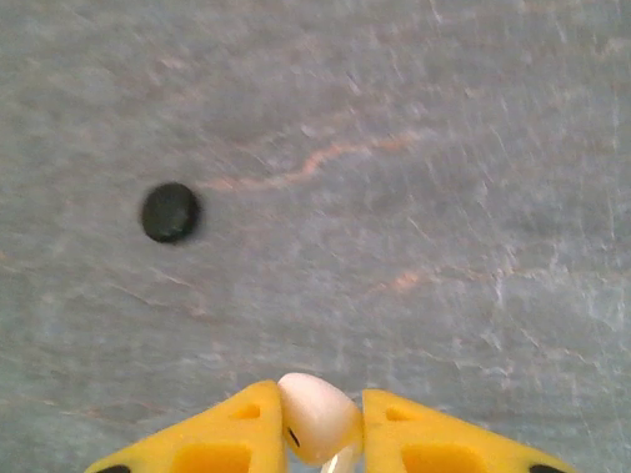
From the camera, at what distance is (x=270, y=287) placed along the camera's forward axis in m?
0.362

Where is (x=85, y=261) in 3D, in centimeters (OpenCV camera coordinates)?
(-19.7, 2.1, 42.3)

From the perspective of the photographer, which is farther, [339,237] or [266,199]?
[266,199]

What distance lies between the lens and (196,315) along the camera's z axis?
0.378 metres

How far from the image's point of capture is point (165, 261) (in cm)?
39.6

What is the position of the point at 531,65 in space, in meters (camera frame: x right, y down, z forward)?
(0.149, -0.118, 0.330)

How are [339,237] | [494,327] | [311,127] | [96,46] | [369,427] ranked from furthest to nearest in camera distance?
[96,46]
[311,127]
[339,237]
[494,327]
[369,427]

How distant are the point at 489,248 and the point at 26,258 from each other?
396 millimetres

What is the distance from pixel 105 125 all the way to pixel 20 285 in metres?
0.163

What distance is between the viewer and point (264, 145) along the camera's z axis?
1.270ft

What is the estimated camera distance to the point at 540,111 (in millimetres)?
323

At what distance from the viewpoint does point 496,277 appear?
312 mm

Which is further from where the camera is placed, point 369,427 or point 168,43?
point 168,43

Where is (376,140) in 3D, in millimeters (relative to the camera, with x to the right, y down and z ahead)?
(45, -71, 357)

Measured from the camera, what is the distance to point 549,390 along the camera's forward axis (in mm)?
290

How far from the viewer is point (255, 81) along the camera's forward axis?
40.2cm

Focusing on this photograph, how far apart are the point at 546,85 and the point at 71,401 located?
1.420 ft

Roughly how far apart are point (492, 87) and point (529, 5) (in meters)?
0.067

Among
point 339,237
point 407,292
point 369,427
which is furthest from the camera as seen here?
point 339,237

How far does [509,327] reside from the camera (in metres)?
0.304

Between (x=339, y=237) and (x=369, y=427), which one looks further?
(x=339, y=237)

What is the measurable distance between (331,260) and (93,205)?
0.227 metres
